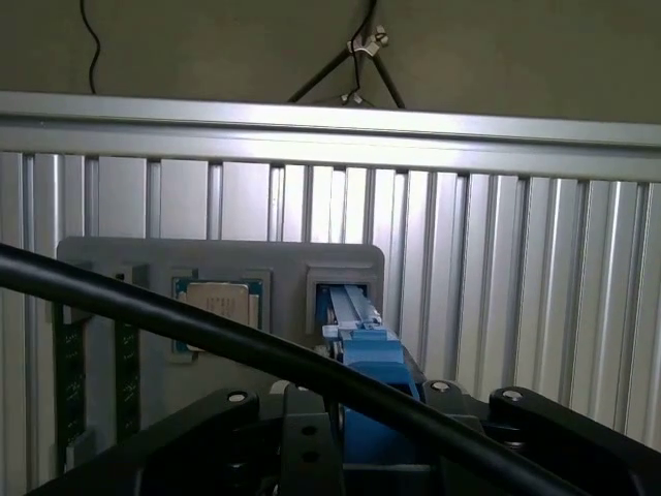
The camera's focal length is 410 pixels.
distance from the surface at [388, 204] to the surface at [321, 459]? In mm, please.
about 205 millimeters
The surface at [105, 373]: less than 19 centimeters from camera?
nope
